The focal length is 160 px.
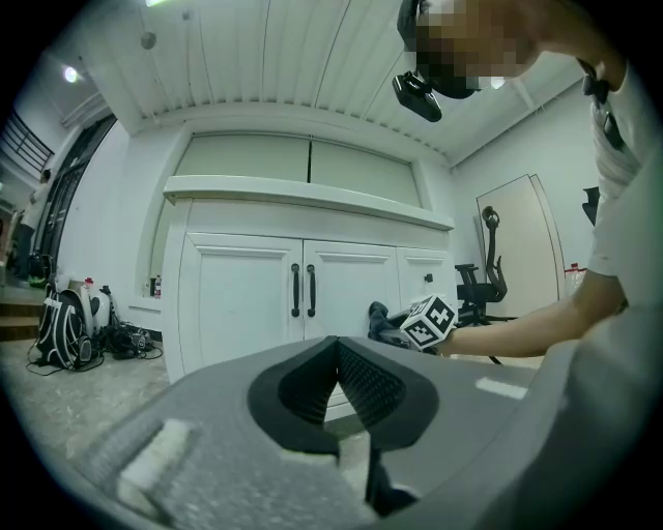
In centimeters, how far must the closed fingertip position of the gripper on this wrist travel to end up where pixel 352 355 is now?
2.4

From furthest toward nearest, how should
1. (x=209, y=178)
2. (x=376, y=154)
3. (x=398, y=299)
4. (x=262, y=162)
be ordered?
(x=376, y=154), (x=262, y=162), (x=398, y=299), (x=209, y=178)

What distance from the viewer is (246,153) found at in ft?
5.09

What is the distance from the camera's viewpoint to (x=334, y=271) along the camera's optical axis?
1.283 ft

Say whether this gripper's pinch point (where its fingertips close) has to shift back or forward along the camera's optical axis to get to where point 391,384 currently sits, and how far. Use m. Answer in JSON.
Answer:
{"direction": "back", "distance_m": 0.051}

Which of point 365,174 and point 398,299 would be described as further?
point 365,174

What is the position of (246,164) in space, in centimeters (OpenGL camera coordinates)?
(-102.5, 114.8, -152.9)

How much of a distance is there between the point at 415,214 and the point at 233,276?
0.56 metres

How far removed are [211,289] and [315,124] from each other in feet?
7.66

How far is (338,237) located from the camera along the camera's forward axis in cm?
40.8

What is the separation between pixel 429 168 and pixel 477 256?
1697mm

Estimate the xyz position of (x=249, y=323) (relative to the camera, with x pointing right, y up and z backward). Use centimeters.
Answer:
(-18.1, -13.5, -30.1)

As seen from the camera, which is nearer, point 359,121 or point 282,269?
point 282,269

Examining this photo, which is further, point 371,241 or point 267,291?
point 371,241

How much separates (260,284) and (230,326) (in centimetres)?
11.5

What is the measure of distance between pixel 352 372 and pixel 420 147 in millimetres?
3314

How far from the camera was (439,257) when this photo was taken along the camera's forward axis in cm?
53.8

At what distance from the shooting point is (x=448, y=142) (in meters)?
2.00

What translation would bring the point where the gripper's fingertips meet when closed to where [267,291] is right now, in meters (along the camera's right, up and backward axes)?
(-0.153, -0.014, -0.218)

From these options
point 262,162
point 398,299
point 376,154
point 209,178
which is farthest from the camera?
point 376,154

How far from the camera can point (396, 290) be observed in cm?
44.4

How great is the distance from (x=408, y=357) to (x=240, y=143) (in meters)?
2.48

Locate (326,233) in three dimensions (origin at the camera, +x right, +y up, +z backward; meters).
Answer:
(-0.016, 0.072, -0.399)

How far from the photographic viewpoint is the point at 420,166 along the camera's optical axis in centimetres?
216.1

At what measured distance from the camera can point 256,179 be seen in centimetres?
32.5

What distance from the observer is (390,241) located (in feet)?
1.53

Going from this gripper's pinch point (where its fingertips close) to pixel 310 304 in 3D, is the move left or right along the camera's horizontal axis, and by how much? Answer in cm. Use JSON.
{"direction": "left", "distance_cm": 6.1}
